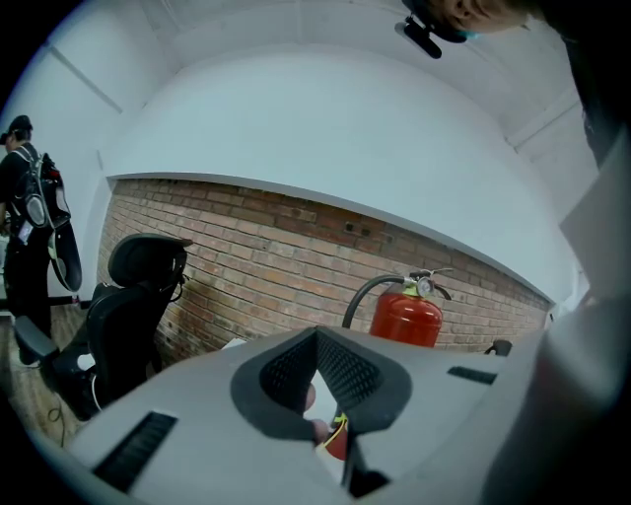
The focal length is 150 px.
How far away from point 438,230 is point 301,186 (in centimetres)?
55.8

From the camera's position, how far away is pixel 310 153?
511 millimetres

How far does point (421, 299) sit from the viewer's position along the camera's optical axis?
8.86 inches

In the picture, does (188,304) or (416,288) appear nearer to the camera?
(416,288)

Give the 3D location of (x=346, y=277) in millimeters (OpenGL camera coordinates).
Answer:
(134, -103, -624)

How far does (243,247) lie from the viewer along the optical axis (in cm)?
63.8

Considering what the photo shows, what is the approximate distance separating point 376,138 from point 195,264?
1.016 metres

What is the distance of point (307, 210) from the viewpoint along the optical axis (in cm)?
65.1

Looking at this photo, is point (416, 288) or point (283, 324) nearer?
point (416, 288)

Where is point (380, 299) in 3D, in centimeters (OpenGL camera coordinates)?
(12.6, -8.9, -27.1)

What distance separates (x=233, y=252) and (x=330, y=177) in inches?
20.83

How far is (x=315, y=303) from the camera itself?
0.613 meters

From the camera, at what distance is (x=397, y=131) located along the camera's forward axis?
511 millimetres

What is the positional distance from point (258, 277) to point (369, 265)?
484 millimetres

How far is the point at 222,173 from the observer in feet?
1.696

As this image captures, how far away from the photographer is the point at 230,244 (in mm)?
639

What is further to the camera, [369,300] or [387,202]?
[369,300]
